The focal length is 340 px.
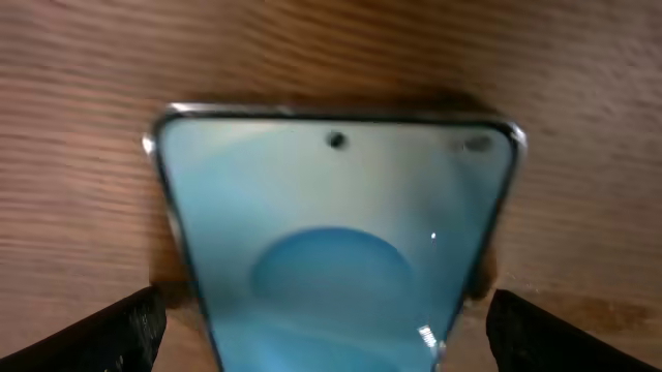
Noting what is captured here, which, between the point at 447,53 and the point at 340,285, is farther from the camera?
the point at 340,285

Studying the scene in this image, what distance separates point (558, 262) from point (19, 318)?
0.530ft

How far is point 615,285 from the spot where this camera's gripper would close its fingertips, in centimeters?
8.6

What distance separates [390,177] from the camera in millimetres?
73

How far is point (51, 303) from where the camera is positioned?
0.325ft

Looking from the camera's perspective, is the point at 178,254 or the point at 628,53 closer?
the point at 628,53

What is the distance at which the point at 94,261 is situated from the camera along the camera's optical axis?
0.090 meters

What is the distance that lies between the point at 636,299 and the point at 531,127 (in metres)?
0.077

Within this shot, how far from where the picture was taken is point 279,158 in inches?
2.74

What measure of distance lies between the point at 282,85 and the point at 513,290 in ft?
0.291

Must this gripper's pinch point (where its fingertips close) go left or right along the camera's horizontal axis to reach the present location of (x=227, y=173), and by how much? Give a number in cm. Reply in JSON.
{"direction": "left", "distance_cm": 2.1}

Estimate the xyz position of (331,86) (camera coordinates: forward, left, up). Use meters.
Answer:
(0.065, 0.000, 0.020)

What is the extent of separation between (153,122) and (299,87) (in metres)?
0.031

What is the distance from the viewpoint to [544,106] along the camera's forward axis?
6.9 centimetres

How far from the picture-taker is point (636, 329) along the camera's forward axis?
11.1 centimetres

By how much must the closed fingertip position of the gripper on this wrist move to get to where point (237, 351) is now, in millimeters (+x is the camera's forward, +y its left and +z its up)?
(12, 29, -19)

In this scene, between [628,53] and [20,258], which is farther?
[20,258]

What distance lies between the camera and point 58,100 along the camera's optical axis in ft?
0.216

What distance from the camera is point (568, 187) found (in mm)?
80

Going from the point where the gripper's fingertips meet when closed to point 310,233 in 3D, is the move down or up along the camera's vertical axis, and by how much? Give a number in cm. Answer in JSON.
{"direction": "up", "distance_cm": 2.3}

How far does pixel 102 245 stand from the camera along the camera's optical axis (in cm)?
8.7

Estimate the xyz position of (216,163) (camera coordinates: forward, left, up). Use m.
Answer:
(0.071, 0.024, 0.005)

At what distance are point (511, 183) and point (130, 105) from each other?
85mm

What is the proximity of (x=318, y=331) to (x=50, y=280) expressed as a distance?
7.7 cm

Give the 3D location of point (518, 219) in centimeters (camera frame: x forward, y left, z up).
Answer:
(8.5, -4.7, -0.8)
